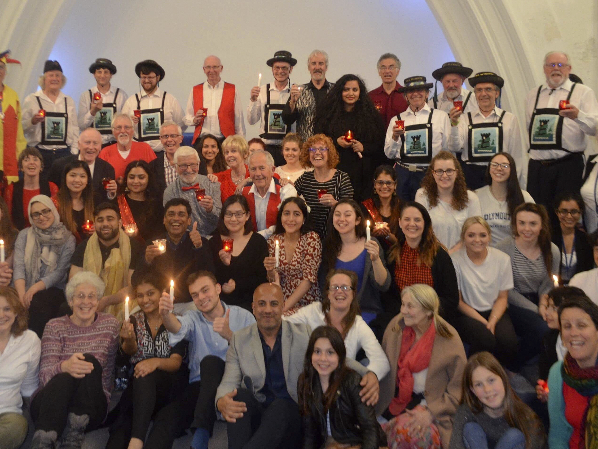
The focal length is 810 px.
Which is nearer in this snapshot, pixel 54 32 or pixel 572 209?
pixel 572 209

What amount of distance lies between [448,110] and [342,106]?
1.05 meters

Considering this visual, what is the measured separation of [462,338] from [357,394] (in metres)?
1.02

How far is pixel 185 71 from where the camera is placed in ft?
28.2

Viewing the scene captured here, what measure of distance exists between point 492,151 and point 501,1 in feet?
7.46

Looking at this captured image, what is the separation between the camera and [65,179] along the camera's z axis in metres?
4.89

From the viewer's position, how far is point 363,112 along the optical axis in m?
5.83

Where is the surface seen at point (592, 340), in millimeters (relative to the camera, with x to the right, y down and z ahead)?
(1187, 472, 3384)

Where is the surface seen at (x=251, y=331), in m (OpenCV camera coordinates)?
(-0.23, 0.52, 3.93)

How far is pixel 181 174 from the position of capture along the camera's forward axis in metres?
5.14

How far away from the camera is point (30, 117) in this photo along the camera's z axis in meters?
6.12

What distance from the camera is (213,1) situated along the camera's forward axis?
8.65 meters

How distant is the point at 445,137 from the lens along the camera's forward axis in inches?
227

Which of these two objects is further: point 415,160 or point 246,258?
point 415,160

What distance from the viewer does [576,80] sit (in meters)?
6.17

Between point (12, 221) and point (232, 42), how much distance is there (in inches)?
170

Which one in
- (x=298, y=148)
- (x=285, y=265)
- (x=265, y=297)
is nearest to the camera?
(x=265, y=297)

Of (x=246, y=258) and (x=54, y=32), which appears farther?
(x=54, y=32)

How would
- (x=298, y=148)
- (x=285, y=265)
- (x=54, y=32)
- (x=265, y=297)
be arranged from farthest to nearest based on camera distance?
(x=54, y=32)
(x=298, y=148)
(x=285, y=265)
(x=265, y=297)

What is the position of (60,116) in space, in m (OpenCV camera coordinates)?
(-1.84, -0.83, 6.12)

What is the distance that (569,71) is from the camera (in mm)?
5898

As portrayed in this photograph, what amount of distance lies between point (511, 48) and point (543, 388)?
14.6ft

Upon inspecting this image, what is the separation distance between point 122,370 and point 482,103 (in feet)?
10.5
